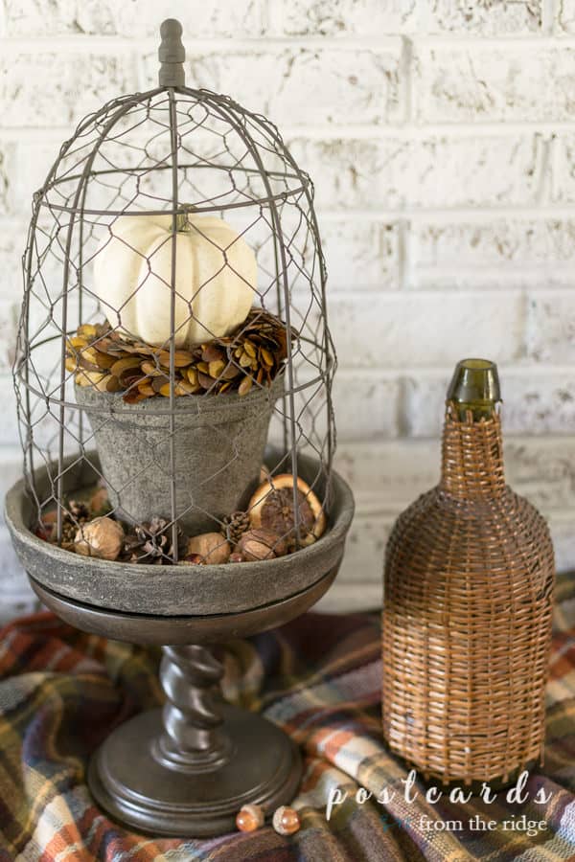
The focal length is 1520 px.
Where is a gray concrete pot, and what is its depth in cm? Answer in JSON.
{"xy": [196, 452], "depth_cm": 104.9}
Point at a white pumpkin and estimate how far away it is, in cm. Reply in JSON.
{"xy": [195, 278], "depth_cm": 102.4}
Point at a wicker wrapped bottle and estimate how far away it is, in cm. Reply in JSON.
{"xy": [469, 606], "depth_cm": 111.1}
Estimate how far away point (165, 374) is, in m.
1.021
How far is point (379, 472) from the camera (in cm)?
133.1
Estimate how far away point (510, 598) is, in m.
1.113
